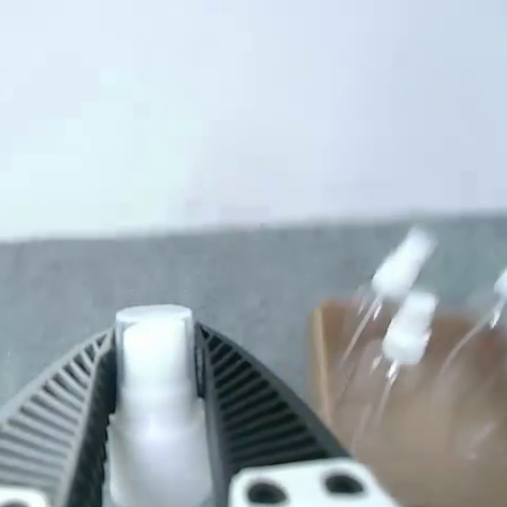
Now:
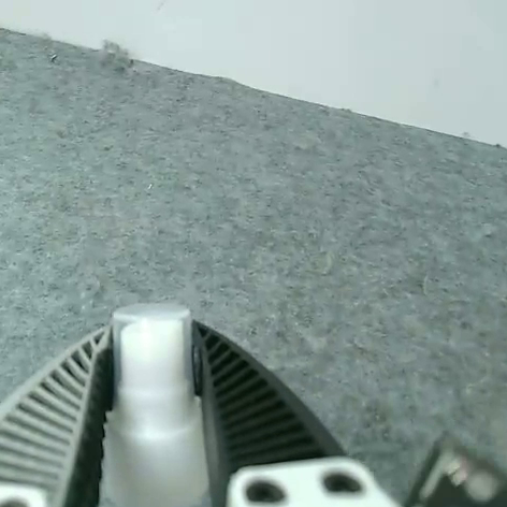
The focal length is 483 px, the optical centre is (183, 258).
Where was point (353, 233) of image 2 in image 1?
hidden
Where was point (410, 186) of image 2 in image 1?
[204, 282]
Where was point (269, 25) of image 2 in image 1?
[69, 196]
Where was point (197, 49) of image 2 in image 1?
[21, 224]
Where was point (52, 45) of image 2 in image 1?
out of view
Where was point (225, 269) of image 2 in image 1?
hidden
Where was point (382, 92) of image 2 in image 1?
[168, 217]
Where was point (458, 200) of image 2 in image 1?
[238, 281]
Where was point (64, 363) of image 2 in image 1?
on the gripper
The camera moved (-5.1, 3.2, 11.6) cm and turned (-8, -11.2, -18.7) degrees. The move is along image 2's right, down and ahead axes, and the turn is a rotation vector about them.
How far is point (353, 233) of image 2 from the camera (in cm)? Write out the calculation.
Same point in image 1: hidden, so can't triangulate
Depth ≈ 32.3 cm
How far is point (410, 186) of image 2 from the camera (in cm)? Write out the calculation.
Same point in image 1: (204, 282)
Lens distortion: small
With the camera's turn undone = (204, 282) rotated by (8, 11.2, 18.7) degrees = (301, 236)
Disparity in x = 301 - 410 = -109 px
Pixels from centre = 301 - 183 = 118 px
Depth = (focal length · move right - pixels from centre · move ahead) / disparity = (483 · (-5.1) - 118 · 11.6) / (-109) = (-2463.3 - 1368.8) / (-109) = -3832.1 / (-109) = 35.2 cm
